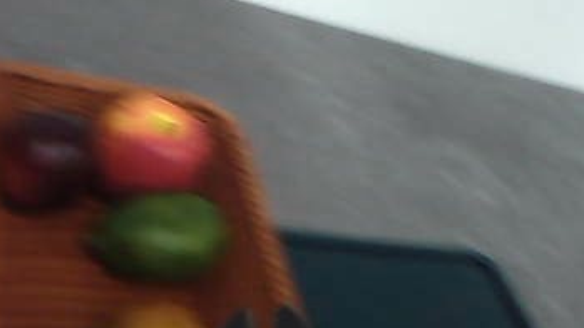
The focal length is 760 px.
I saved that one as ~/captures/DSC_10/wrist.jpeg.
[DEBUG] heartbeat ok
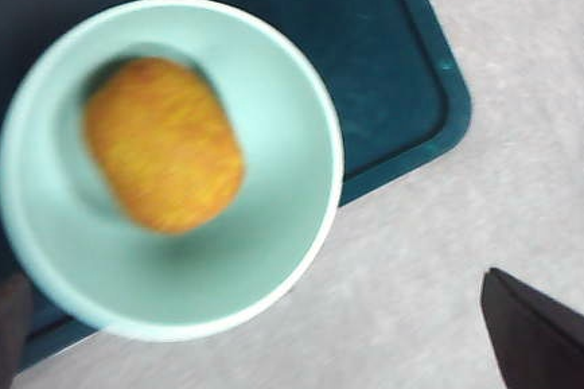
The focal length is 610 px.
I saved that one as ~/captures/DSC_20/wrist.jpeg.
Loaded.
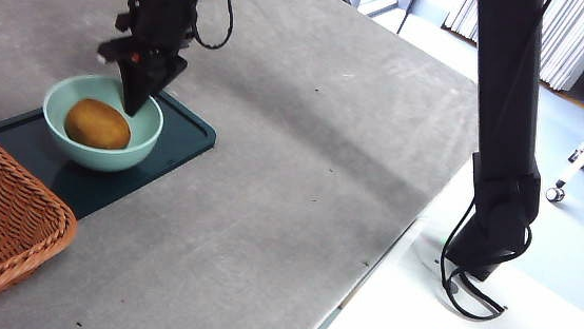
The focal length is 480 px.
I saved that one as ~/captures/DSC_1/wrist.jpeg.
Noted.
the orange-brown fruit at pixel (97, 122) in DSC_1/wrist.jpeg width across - 0.070 m.
